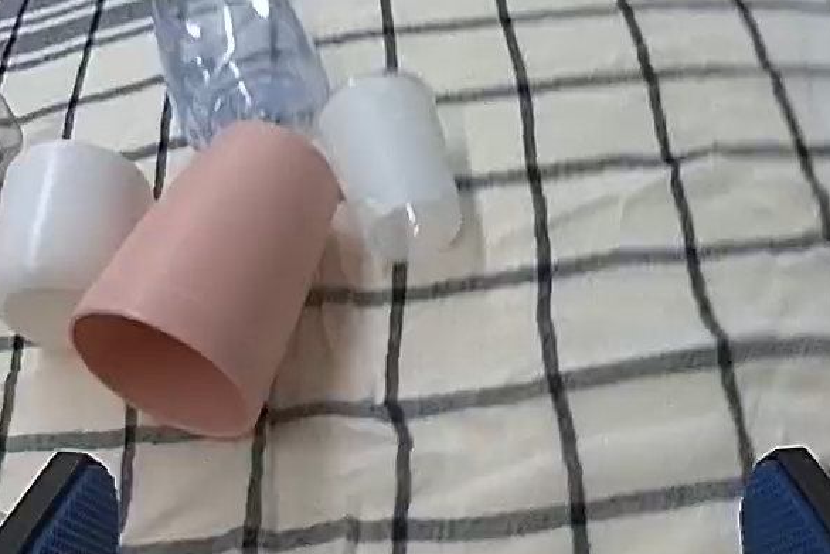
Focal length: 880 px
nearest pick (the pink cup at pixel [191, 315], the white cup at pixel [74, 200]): pink cup
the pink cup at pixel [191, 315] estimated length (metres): 0.119
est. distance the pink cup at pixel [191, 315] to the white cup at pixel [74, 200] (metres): 0.091
